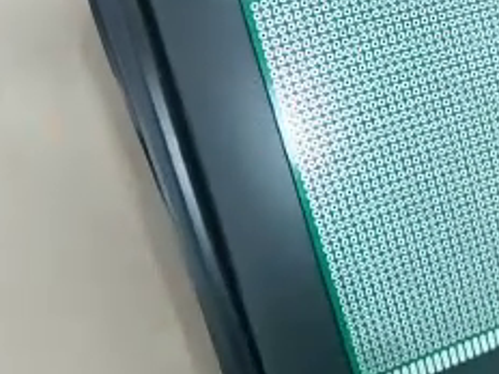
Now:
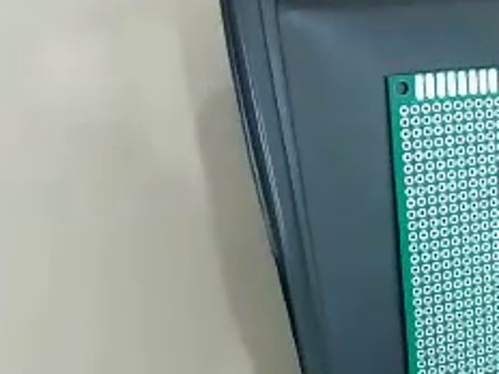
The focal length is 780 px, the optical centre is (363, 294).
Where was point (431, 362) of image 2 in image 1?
[327, 227]
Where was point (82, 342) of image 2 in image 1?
[23, 236]
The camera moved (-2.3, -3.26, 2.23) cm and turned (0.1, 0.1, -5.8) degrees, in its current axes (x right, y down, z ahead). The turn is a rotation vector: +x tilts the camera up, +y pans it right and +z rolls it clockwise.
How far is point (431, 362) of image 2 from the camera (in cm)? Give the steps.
Same point in image 1: (327, 227)
Lens distortion: small
Without the rotation = (327, 227) rotated by (-0.1, -0.1, 5.8) degrees = (333, 225)
Parallax in y = 225 − 362 = -137 px
Pixels from centre = 225 − 294 = -69 px
Depth = (focal length × move down − pixels from centre × move ahead) ÷ parallax = (780 × (-3.26) − (-69) × 2.23) ÷ (-137) = (-2542.8 − (-153.87)) ÷ (-137) = -2388.93 ÷ (-137) = 17.4 cm
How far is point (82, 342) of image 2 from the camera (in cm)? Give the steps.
Same point in image 1: (23, 236)
Lens distortion: too large to triangulate
Depth by eye ≈ 15.7 cm
